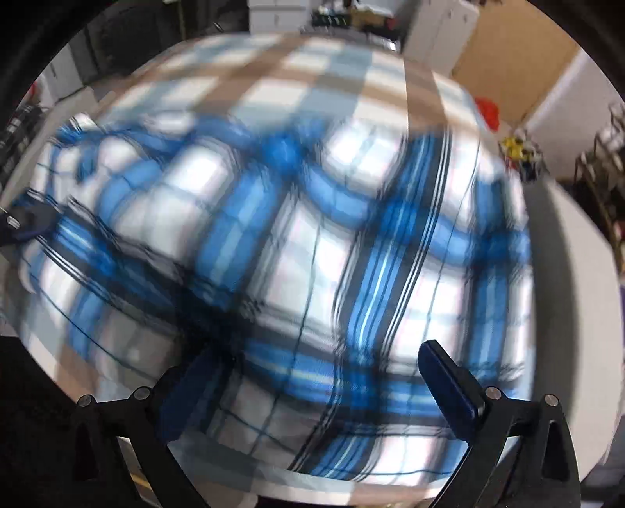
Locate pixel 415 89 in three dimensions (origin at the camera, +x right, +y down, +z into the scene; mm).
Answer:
(125, -234, 228)

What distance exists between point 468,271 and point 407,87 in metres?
0.247

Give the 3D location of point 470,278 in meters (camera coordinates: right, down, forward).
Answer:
(0.101, 0.005, 0.139)

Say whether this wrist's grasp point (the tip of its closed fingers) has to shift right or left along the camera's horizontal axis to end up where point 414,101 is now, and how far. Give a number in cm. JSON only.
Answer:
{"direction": "right", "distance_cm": 10.8}

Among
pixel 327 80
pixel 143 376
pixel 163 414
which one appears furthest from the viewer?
pixel 327 80

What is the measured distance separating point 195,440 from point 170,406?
0.061m

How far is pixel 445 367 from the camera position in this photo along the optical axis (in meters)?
0.080

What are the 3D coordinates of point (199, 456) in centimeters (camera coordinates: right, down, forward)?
(-6.6, 10.2, 9.0)

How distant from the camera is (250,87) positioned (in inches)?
7.37

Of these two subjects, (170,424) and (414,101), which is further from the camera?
(414,101)

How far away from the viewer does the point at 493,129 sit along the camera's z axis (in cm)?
102.7

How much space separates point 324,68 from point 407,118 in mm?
128

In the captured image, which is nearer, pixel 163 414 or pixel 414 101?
pixel 163 414

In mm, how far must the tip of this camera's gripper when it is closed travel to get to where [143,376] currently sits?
106

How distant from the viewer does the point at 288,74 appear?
201 mm

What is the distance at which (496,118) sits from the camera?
3.158 feet

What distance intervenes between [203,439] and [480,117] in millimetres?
456

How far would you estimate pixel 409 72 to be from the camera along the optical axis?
252mm

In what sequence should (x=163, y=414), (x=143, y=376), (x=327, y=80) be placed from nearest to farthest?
(x=163, y=414) → (x=143, y=376) → (x=327, y=80)

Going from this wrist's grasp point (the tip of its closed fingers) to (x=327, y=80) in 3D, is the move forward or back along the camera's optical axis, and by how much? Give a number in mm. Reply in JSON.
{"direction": "forward", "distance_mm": 73}

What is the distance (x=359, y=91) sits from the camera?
0.656 feet

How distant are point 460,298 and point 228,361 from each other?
0.139 meters

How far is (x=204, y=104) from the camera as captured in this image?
176 millimetres

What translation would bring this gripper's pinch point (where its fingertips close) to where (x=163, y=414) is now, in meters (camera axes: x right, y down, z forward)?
(-0.049, 0.007, -0.077)

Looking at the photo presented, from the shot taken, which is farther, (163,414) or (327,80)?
(327,80)

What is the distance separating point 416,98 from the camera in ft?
0.707

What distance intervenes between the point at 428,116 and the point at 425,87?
0.098 metres
